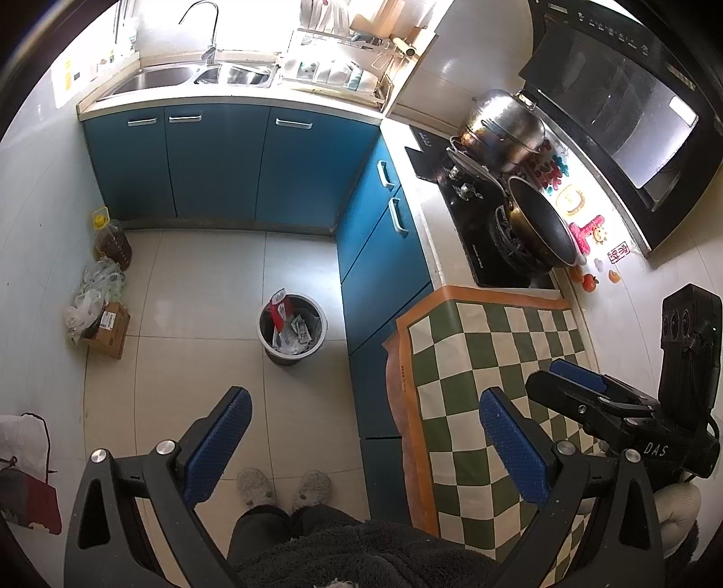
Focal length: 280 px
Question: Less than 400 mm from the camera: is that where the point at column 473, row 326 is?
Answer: No

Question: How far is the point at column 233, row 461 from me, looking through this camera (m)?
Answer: Approximately 0.86 m

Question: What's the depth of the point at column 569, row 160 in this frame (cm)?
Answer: Approximately 68 cm

